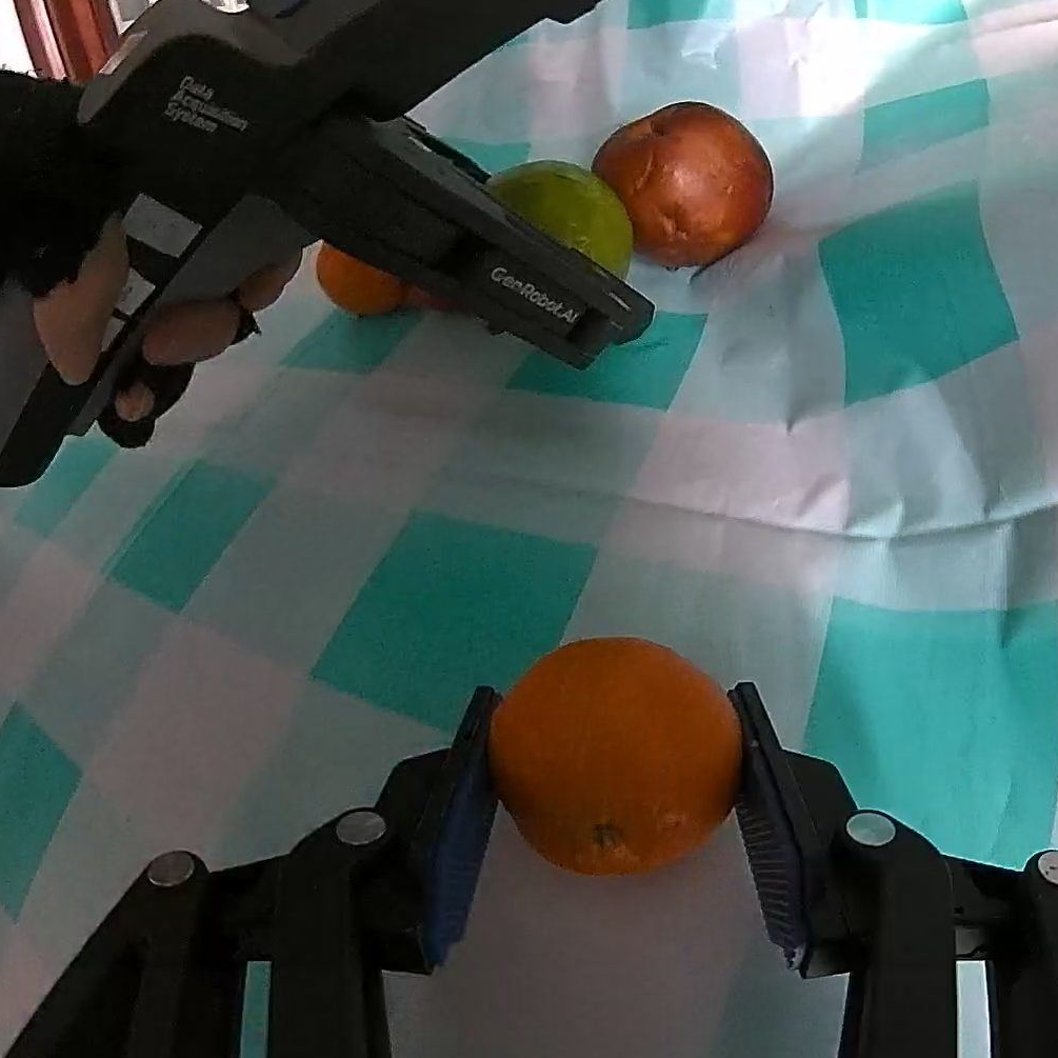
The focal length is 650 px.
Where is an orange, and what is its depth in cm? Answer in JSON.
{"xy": [617, 750], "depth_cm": 9.4}
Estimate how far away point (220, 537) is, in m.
0.178
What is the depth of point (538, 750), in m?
0.097
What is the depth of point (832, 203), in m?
0.193
